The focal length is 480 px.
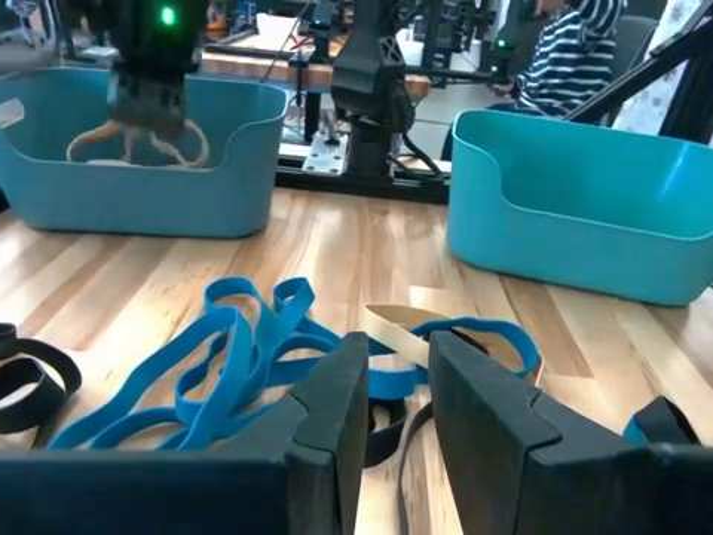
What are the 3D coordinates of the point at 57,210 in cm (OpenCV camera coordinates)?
(-27.0, -5.2, 43.3)

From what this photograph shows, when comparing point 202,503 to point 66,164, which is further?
point 66,164

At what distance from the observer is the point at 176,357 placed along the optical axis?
31.5 cm

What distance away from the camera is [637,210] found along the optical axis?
0.545m

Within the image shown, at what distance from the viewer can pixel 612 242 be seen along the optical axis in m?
0.413

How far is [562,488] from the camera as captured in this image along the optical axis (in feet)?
0.165

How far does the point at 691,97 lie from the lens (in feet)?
1.756

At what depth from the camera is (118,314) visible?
0.358 m

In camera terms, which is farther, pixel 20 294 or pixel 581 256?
pixel 581 256

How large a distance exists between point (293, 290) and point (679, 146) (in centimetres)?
43.7

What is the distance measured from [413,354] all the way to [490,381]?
0.243m

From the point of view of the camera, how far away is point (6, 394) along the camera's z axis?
0.269 m

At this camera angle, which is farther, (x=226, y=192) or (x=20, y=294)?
(x=226, y=192)

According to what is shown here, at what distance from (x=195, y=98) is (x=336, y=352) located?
0.542m

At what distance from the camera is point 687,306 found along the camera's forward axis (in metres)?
0.447

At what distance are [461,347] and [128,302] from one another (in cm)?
33.9

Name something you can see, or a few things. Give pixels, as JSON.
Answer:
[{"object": "tan rubber band", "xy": [198, 143]}, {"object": "person", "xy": [580, 37]}]

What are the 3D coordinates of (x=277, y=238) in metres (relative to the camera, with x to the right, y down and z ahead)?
(-0.080, -0.029, 0.489)
